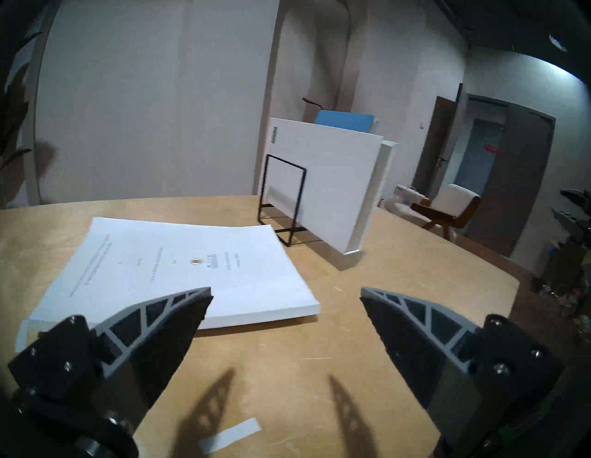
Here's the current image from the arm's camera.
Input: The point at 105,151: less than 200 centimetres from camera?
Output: Yes
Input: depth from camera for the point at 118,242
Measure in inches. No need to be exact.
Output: Looks like 11 inches.
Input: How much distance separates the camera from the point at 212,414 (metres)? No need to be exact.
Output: It's roughly 0.15 metres from the lens.
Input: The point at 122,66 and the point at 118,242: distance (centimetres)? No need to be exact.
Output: Looks like 129 centimetres.
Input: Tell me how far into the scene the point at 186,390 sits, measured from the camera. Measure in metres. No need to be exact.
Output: 0.16 metres, roughly.
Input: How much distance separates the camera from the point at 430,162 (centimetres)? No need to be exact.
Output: Around 322 centimetres.
